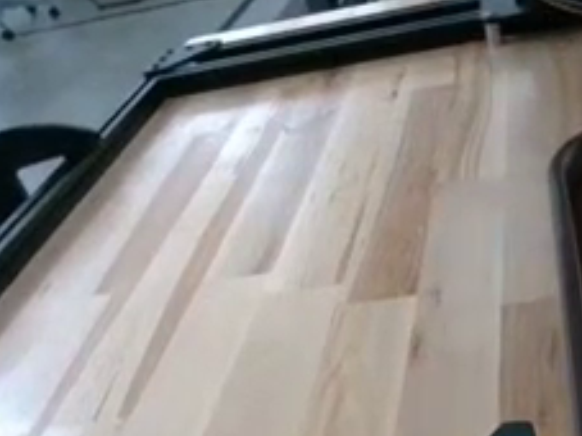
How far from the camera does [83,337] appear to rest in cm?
50.3

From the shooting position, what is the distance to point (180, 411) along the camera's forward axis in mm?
408

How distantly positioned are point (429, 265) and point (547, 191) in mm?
92

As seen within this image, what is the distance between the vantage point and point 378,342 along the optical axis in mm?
403

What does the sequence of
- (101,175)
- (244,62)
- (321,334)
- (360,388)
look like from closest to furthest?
1. (360,388)
2. (321,334)
3. (101,175)
4. (244,62)

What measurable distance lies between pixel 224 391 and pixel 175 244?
0.581 ft

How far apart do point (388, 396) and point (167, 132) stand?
1.492 ft

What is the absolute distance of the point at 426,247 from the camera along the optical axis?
0.47m

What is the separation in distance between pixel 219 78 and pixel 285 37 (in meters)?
0.08

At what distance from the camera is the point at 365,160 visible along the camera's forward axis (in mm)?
595

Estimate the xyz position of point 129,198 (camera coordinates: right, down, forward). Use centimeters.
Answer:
(-11.4, -1.2, 66.2)

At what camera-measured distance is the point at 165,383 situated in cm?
43.3

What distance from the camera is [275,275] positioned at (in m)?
0.49

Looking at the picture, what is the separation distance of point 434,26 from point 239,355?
431 millimetres

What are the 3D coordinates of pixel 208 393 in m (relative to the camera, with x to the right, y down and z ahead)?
(-0.038, 0.085, 0.414)

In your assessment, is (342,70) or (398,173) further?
(342,70)

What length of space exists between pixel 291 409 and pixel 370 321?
66 millimetres

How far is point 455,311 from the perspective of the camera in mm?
403

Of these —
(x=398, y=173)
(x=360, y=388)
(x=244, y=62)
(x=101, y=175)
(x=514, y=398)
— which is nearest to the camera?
(x=514, y=398)

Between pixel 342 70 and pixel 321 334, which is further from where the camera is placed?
pixel 342 70

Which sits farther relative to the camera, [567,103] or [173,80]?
[173,80]

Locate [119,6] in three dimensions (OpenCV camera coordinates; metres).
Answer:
(-0.900, -1.148, 5.124)

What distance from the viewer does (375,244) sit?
0.48 m
